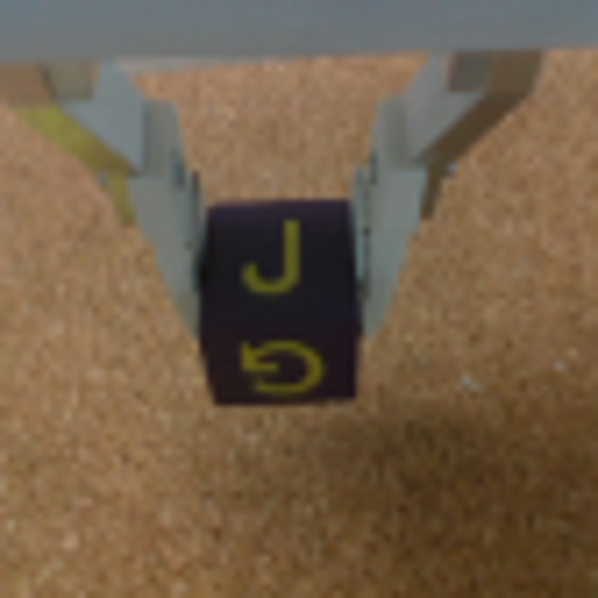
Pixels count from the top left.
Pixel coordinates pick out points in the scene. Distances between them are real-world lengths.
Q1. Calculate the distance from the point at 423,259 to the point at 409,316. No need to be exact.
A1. 1 inch

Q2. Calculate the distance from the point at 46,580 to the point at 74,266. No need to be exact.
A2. 5 inches

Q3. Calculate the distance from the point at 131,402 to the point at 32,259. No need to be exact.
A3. 3 inches

